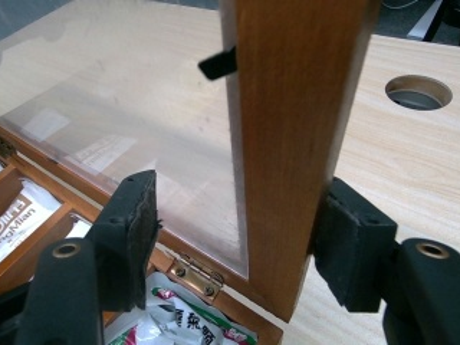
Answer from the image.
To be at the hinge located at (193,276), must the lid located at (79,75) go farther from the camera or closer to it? Farther
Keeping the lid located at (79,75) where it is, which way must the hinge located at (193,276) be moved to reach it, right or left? Left
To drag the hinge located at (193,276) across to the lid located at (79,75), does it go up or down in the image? Up
